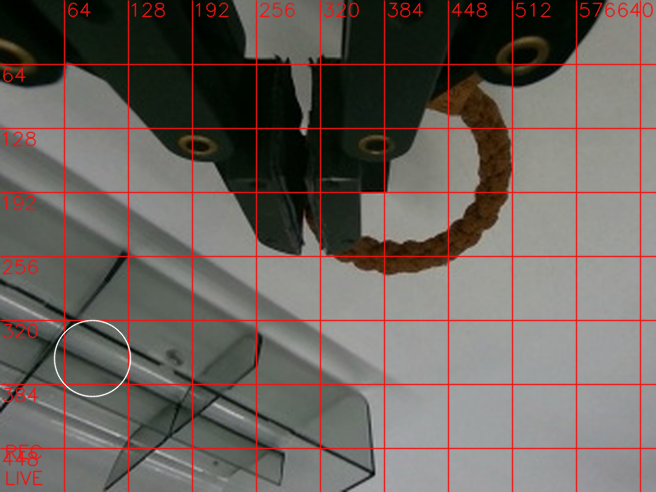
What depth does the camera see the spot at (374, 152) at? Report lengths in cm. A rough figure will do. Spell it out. Seven centimetres
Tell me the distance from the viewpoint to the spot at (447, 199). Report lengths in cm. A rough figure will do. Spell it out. Fifteen centimetres
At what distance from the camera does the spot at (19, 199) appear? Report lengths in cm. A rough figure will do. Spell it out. Fourteen centimetres
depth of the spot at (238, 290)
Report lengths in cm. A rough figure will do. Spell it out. Eighteen centimetres
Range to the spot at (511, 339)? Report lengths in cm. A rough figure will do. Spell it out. Nineteen centimetres
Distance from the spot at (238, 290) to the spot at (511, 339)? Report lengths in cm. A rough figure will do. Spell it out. Twelve centimetres
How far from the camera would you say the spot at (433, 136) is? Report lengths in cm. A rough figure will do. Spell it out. Fourteen centimetres
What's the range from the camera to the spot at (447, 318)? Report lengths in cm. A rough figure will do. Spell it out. Eighteen centimetres
